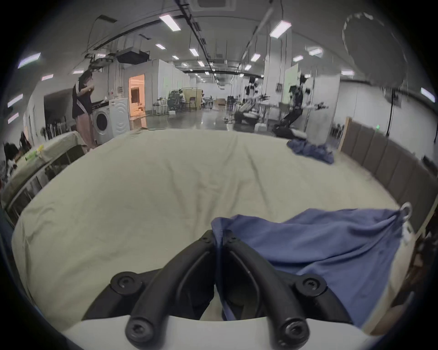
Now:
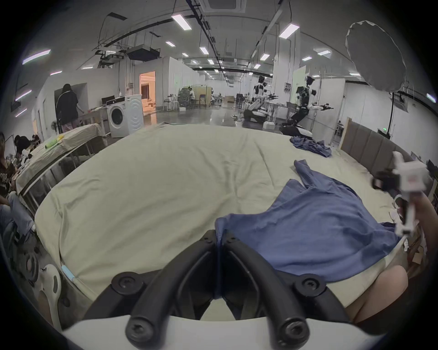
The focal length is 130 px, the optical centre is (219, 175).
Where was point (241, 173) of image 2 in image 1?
[222, 205]
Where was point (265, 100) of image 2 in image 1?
[257, 101]
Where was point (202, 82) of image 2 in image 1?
[192, 85]
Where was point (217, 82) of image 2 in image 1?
[208, 85]
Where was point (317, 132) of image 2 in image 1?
[311, 133]
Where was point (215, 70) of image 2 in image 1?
[206, 73]
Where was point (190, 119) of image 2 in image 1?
[180, 123]
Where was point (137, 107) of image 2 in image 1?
[122, 112]
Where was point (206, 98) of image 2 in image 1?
[196, 100]
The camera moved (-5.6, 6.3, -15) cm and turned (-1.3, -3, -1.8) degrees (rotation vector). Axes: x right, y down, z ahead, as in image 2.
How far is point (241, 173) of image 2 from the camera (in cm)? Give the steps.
In image 1: (222, 205)
Lens distortion: small
Corrected for the turn = (222, 205) rotated by (1.3, 3, 1.8) degrees = (228, 202)
Disparity in y = 202 - 173 = 29 px
Pixels from centre = 202 - 175 = 27 px
Depth = (focal length * move down - pixels from centre * move ahead) / disparity = (130 * 6.3 - 27 * (-15)) / 29 = (819 - (-405)) / 29 = 1224 / 29 = 42.2 cm
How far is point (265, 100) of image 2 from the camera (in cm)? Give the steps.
In image 1: (257, 101)
Lens distortion: too large to triangulate
Depth by eye: about 346.7 cm
